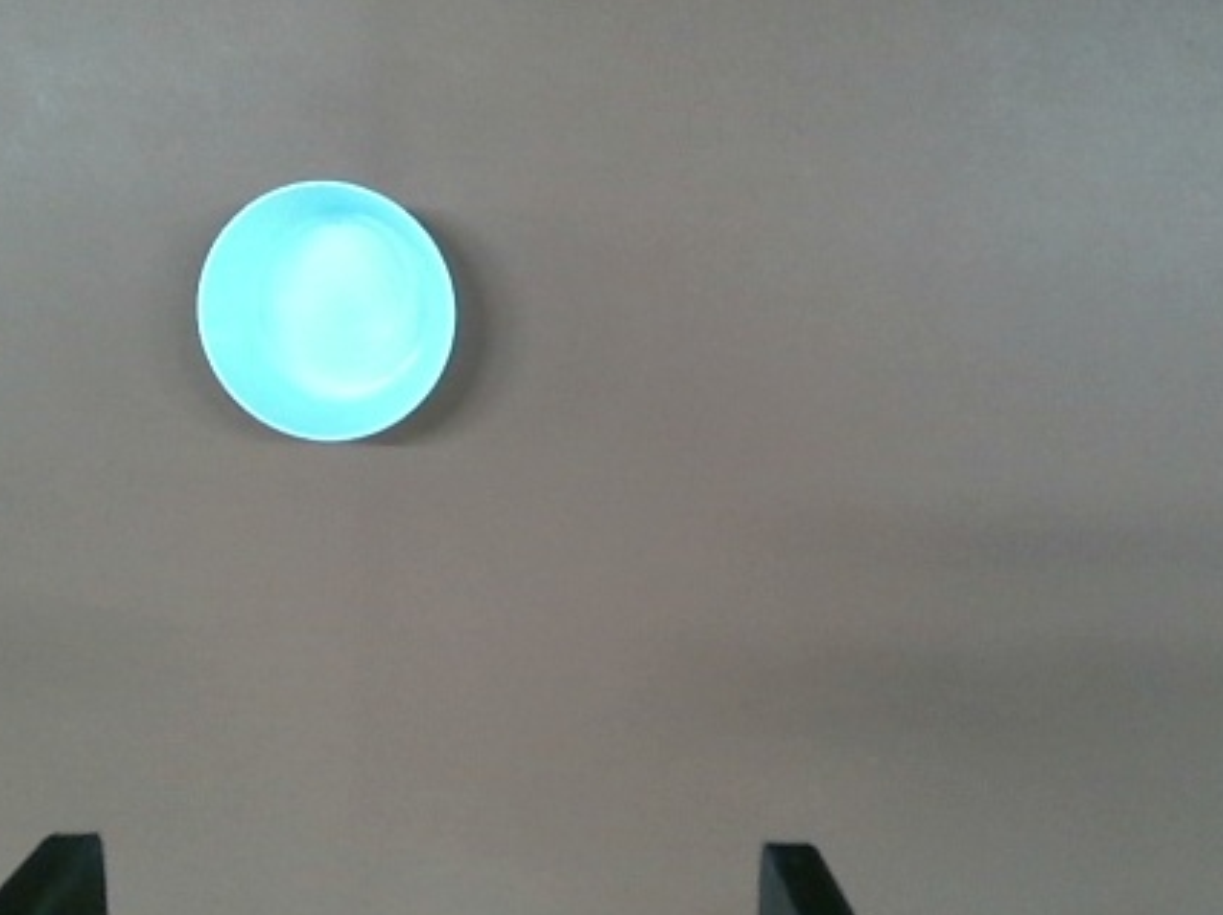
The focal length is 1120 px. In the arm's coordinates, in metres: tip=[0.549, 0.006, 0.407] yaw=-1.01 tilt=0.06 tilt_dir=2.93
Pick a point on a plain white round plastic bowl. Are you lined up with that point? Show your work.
Plain white round plastic bowl: at (326, 306)
Going straight down, the gripper lands at: (522, 450)
Gap right in the image: about -0.097 m
Gap up in the image: about 0.073 m
Image right, in the arm's axes = (cos(yaw), sin(yaw)) = (cos(-1.01), sin(-1.01)) = (0.532, -0.847)
Image up, in the arm's axes = (-sin(yaw), cos(yaw)) = (0.847, 0.532)
Move = gap right * image right + gap up * image up = -0.097 * (0.532, -0.847) + 0.073 * (0.847, 0.532) = (0.010, 0.121) m
New position = tip + move = (0.549, 0.006) + (0.010, 0.121) = (0.559, 0.127) m
Distance to move = sqrt(0.010^2 + 0.121^2) = 0.121 m
Lined up (within 0.02 m)? 0.121 >= 0.02, so no
